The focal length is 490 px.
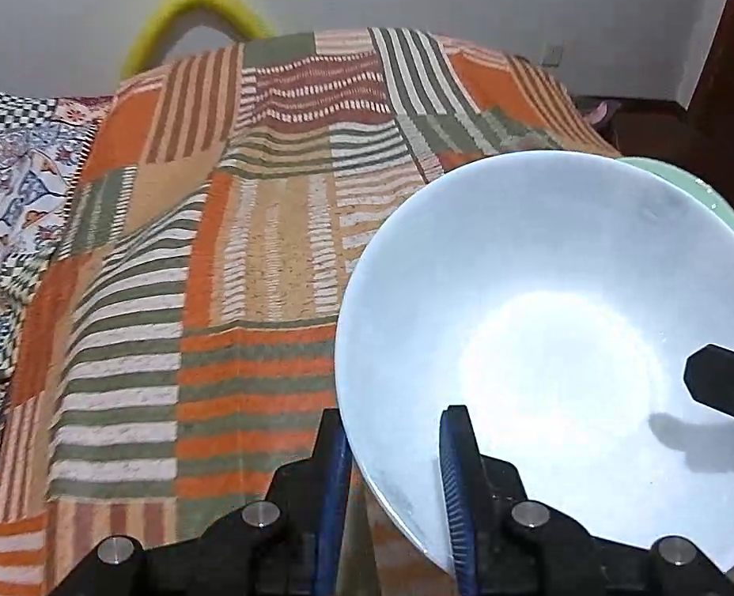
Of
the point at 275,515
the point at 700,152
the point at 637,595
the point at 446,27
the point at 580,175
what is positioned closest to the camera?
the point at 637,595

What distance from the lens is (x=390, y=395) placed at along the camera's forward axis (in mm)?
133

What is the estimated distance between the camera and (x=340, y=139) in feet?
1.664

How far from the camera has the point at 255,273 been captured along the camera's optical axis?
348 millimetres

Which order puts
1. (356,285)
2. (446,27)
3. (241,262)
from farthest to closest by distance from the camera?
(446,27) > (241,262) > (356,285)

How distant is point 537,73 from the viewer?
725 mm

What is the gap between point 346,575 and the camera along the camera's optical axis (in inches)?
8.79

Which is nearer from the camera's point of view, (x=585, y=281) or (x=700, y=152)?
(x=585, y=281)

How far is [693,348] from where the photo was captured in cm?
14.7

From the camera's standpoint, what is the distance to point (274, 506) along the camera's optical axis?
8.1 centimetres

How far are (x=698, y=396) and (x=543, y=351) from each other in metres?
0.058

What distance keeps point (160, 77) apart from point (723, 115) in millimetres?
2197

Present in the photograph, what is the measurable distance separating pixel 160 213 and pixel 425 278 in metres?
0.409

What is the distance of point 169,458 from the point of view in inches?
10.33

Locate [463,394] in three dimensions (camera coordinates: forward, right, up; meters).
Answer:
(0.154, 0.031, -0.032)

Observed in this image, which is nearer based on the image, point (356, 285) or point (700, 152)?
point (356, 285)

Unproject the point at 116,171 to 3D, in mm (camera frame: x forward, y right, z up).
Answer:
(525, -308, 153)

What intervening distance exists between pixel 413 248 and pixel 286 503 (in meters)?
0.087

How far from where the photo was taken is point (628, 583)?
59mm

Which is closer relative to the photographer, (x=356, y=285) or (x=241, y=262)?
(x=356, y=285)

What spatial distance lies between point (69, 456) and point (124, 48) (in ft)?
4.435

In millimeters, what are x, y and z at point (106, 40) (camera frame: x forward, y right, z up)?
(1133, -778, 747)

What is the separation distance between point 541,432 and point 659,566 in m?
0.093
